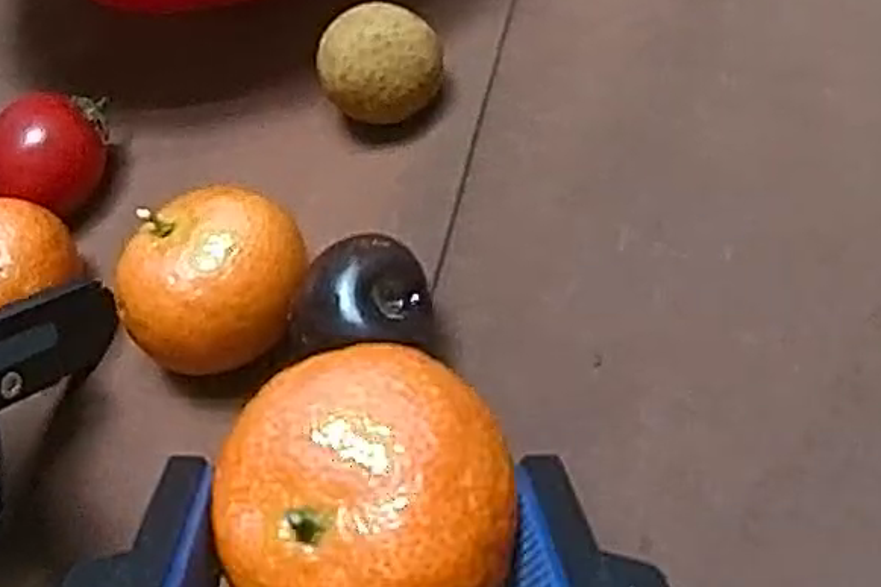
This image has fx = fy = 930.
I'm wondering whether the tan fruit near <376, 61> is less wide than 17 millimetres. Return a boolean.
false
Which of the two, the orange near <360, 478> or the tan fruit near <376, 61>, is further from the camera?
tan fruit
